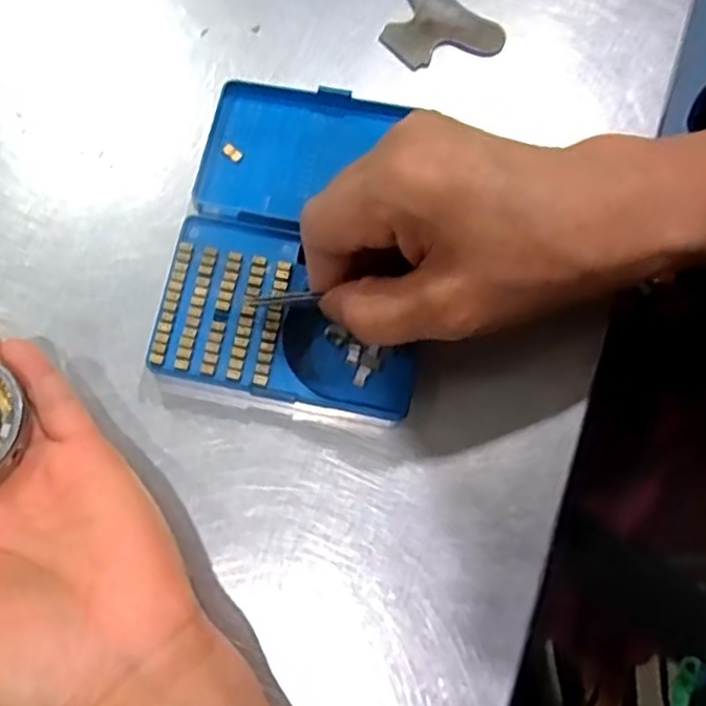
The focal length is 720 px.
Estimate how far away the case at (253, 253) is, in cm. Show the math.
Edge pixels: (289, 87), (289, 413)
Actual size ≈ 14.1 cm
Apparent size = 413 - 87 = 326 px
Depth = focal length · actual size / apparent size = 720 · 14.1 / 326 = 31.1 cm
